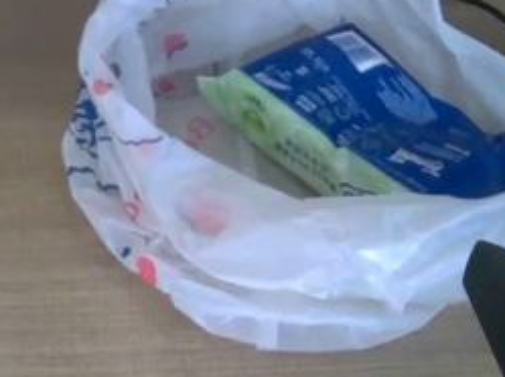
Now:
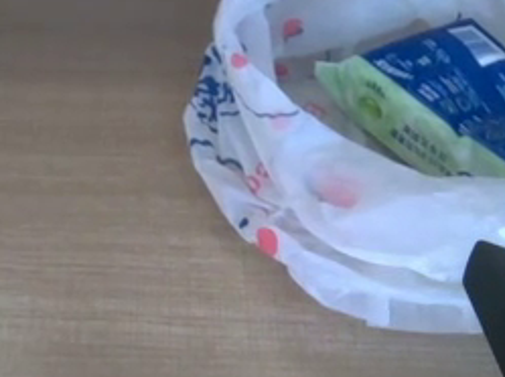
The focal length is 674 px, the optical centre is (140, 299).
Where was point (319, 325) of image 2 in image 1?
[207, 352]
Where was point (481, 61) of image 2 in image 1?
[360, 67]
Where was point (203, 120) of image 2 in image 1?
[83, 146]
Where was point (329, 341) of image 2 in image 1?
[218, 368]
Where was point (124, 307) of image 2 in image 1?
[6, 349]
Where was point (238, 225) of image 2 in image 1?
[120, 255]
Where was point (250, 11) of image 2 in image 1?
[122, 30]
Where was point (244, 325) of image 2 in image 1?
[130, 359]
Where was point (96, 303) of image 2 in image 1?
out of view
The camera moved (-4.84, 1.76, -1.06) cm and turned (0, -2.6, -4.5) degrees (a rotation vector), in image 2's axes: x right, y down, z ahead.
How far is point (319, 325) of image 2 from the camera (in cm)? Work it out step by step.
In image 1: (207, 352)
Lens distortion: small
With the camera's turn undone = (207, 352) rotated by (0, 2.6, 4.5) degrees = (234, 359)
Parallax in x = 234 − 319 = -85 px
Pixels from centre = 234 − 140 = 94 px
Depth = (focal length × move right − pixels from centre × move ahead) ÷ parallax = (674 × (-4.84) − 94 × (-1.06)) ÷ (-85) = (-3262.16 − (-99.64)) ÷ (-85) = -3162.52 ÷ (-85) = 37.2 cm
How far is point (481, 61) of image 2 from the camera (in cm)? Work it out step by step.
In image 1: (360, 67)
Lens distortion: small
With the camera's turn undone = (360, 67) rotated by (0, 2.6, 4.5) degrees = (412, 83)
Parallax in x = 412 − 481 = -69 px
Pixels from centre = 412 − 140 = 272 px
Depth = (focal length × move right − pixels from centre × move ahead) ÷ parallax = (674 × (-4.84) − 272 × (-1.06)) ÷ (-69) = (-3262.16 − (-288.32)) ÷ (-69) = -2973.84 ÷ (-69) = 43.1 cm
